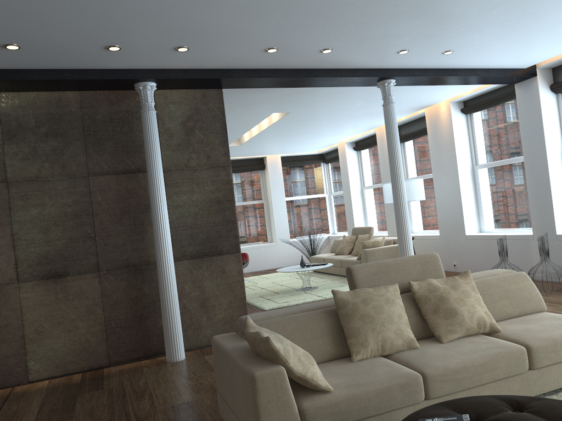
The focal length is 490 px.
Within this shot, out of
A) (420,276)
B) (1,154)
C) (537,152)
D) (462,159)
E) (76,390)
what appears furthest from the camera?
(462,159)

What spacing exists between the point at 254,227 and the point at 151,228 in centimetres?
786

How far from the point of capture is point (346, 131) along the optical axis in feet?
33.8

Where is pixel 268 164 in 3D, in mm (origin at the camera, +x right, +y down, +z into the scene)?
(-344, -1222, 12977)

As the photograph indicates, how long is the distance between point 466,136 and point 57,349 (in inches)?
280

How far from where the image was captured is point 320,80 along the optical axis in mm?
5731

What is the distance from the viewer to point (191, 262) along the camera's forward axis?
17.7 feet

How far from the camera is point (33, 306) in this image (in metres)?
4.84

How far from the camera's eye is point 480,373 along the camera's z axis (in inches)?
114

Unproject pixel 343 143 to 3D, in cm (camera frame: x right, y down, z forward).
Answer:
(157, -166, 1213)

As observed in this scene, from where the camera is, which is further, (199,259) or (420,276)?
(199,259)

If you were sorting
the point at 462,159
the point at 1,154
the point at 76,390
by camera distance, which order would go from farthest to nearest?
1. the point at 462,159
2. the point at 1,154
3. the point at 76,390

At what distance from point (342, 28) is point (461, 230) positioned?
5.21 m

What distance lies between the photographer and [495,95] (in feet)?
25.7

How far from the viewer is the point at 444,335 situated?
3261mm

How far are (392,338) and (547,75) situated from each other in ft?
17.9

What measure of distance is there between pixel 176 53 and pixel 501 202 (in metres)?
5.91

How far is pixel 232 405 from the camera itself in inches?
114

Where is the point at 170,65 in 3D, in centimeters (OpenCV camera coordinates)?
(-111, -146, 490)

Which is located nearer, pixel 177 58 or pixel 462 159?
pixel 177 58

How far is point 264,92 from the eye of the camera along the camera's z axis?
20.9 feet

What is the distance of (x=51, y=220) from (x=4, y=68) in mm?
1503

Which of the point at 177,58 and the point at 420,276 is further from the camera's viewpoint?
the point at 177,58
